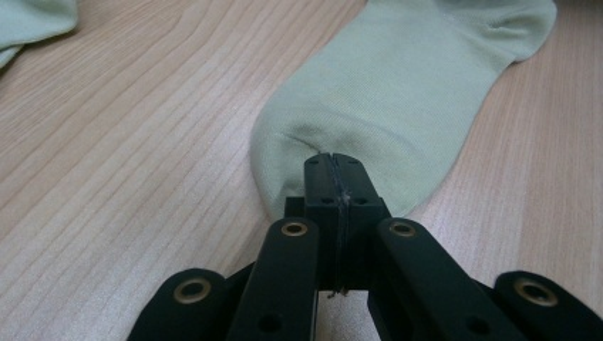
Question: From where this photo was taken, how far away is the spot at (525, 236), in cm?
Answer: 11.3

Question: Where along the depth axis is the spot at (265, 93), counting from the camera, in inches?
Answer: 5.3

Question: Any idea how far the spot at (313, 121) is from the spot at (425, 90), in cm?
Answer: 6.5

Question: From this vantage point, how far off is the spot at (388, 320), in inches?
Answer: 2.6

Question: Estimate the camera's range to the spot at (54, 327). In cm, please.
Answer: 8.7

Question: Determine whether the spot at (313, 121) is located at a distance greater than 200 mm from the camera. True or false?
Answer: false

